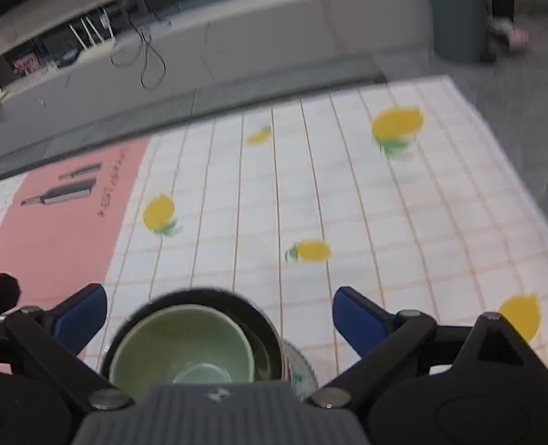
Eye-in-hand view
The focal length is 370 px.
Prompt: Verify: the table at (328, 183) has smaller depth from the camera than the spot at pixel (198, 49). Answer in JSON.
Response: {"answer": true}

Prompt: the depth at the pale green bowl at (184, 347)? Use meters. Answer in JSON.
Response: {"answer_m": 0.249}

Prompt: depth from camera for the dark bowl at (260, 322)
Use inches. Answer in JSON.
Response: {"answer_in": 9.2}

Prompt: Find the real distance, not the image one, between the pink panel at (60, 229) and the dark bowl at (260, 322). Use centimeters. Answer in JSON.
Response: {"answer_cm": 43.3}

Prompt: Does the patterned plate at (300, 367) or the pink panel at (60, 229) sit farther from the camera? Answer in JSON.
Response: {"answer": "pink panel"}

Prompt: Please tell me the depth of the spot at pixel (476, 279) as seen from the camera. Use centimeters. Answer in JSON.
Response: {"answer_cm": 34.1}

